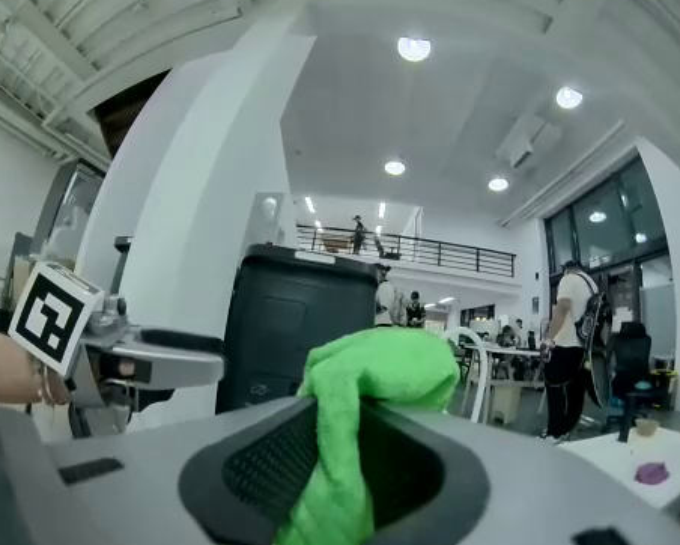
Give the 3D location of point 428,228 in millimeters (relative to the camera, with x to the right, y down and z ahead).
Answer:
(2299, -1186, 5714)

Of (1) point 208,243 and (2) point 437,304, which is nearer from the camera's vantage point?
(1) point 208,243

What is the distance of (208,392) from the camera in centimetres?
56.7

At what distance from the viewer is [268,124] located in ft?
2.443

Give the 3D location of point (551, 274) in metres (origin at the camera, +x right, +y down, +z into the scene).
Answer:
(4.949, -0.028, 4.188)

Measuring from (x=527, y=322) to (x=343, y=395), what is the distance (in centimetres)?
636.5

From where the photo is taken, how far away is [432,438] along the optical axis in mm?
61

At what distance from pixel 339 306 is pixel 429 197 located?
593.6 cm

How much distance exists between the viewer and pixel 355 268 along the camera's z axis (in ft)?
2.428

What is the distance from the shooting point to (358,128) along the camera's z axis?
172.77 inches

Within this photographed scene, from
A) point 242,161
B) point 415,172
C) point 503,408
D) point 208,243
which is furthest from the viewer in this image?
point 415,172

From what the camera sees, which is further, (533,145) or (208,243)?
(533,145)

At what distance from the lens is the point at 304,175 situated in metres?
5.723

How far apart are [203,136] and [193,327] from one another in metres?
0.522

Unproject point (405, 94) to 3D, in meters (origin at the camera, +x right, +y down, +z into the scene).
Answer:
(1.145, -3.205, 3.447)

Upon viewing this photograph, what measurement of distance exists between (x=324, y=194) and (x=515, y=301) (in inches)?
229.78

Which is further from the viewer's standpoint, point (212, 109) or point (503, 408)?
point (503, 408)

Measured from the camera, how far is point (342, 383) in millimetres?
96

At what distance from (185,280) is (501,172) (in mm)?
5998

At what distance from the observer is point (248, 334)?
0.703 meters

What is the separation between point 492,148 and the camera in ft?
12.738

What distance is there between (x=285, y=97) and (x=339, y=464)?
113.1 cm

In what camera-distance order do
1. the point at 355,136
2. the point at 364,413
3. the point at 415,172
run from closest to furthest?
1. the point at 364,413
2. the point at 355,136
3. the point at 415,172
